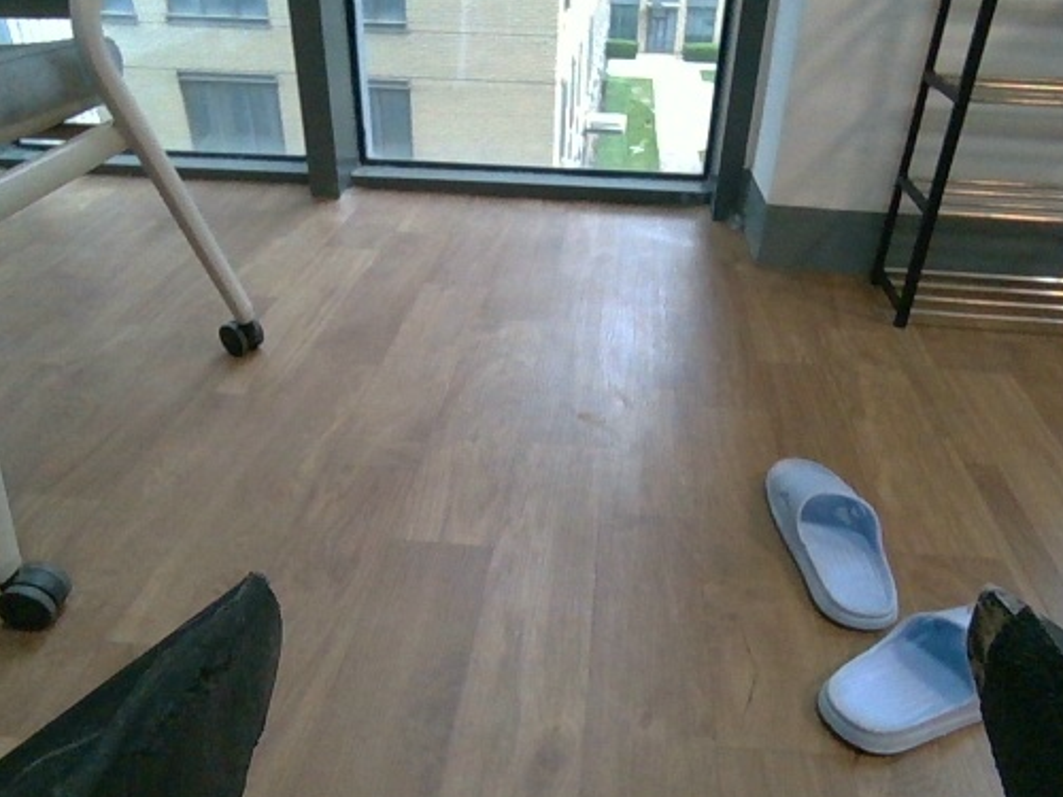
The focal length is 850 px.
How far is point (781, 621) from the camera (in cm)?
78.5
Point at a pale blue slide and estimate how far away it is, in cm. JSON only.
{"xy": [828, 523], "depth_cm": 85.1}
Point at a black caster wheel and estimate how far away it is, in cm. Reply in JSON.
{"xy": [35, 596], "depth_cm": 73.1}
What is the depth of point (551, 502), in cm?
92.1
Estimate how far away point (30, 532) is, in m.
0.857
